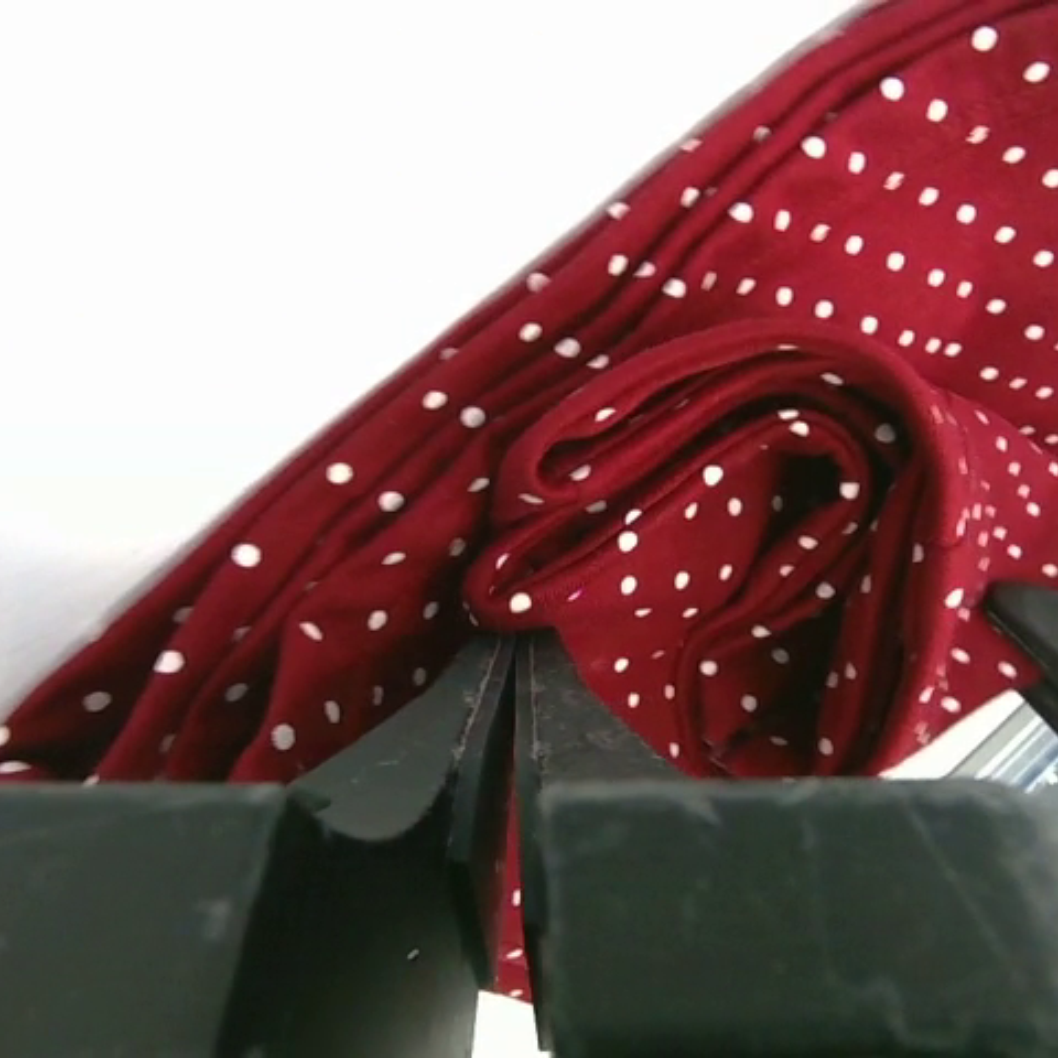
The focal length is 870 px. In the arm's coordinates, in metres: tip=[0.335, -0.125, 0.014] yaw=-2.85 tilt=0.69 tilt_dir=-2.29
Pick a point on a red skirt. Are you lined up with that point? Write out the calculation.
Red skirt: pixel (719, 508)
Going straight down, the gripper lands at: (497, 619)
Gap right in the picture ≈ 0.039 m
Gap up in the picture ≈ 0.015 m
Picture right, in the arm's axes = (cos(yaw), sin(yaw)) = (cos(-2.85), sin(-2.85)) = (-0.958, -0.287)
Picture up, in the arm's axes = (-sin(yaw), cos(yaw)) = (0.287, -0.958)
Move = gap right × picture right + gap up × picture up = 0.039 × (-0.958, -0.287) + 0.015 × (0.287, -0.958) = (-0.033, -0.026) m
New position = tip + move = (0.335, -0.125) + (-0.033, -0.026) = (0.302, -0.151) m
Length of the move = √((-0.033)² + (-0.026)²) = 0.042 m
Lined up (within 0.02 m)? 0.042 ≥ 0.02, so no
